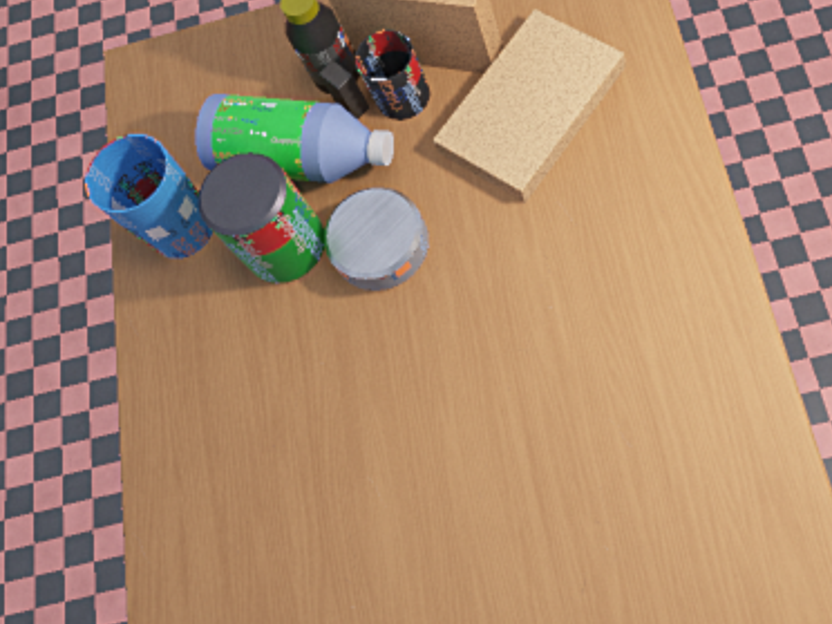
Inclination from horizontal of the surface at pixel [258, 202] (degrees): 1 deg
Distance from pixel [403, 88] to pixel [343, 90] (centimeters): 5.4 cm
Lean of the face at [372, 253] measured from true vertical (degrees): 90 deg
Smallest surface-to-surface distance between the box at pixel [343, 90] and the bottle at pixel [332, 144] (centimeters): 0.7 cm
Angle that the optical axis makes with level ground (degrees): 66 deg
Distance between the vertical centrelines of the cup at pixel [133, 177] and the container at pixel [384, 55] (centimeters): 23.3 cm
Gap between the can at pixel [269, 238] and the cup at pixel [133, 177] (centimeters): 3.1 cm
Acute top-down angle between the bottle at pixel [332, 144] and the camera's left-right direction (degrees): 13 deg
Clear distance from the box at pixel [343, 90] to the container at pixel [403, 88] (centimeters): 0.7 cm
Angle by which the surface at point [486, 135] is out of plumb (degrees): 90 deg
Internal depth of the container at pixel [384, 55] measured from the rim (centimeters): 6.6 cm
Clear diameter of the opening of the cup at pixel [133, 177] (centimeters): 6.8 cm
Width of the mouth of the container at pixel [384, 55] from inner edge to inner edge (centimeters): 4.9 cm
